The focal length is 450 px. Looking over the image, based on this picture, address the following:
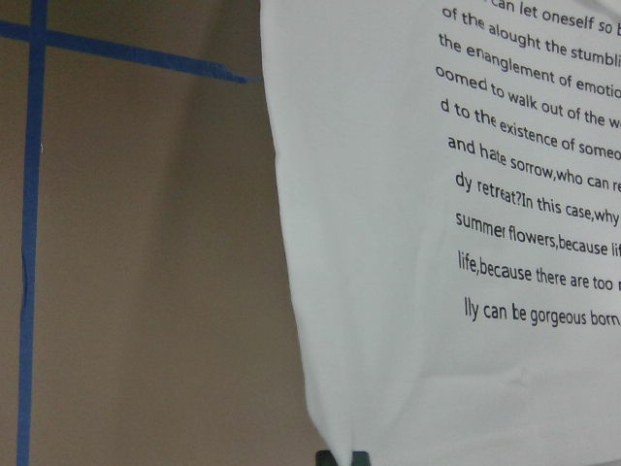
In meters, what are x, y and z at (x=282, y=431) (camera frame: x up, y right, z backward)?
(-0.153, -0.022, -0.352)

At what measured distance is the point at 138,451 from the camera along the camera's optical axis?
33.1 centimetres

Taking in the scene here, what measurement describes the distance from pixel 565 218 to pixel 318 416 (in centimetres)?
17.4

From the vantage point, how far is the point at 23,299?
306 millimetres

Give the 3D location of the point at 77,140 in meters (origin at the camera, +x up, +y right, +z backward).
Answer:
(0.064, -0.158, -0.305)

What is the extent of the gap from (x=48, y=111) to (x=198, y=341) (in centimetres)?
18.8

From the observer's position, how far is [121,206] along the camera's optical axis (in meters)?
0.314

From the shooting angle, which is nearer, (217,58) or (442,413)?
(442,413)

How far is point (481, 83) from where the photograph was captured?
0.787ft

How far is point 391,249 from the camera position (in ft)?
0.669

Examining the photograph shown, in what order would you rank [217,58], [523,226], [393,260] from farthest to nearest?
[217,58]
[523,226]
[393,260]

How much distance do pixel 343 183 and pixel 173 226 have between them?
169 mm

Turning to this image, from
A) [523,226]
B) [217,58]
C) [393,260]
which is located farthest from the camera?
[217,58]

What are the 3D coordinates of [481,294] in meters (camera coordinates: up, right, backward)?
(-0.029, 0.084, -0.222)

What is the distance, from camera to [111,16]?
0.958 feet

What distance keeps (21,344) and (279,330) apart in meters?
0.176

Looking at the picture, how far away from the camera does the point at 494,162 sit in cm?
23.5

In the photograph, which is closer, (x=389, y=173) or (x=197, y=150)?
(x=389, y=173)

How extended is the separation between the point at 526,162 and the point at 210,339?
9.45 inches

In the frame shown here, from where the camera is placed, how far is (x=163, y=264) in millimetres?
322

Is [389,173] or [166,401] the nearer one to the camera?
[389,173]

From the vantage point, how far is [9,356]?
31.2cm

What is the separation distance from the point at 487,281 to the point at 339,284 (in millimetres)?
87
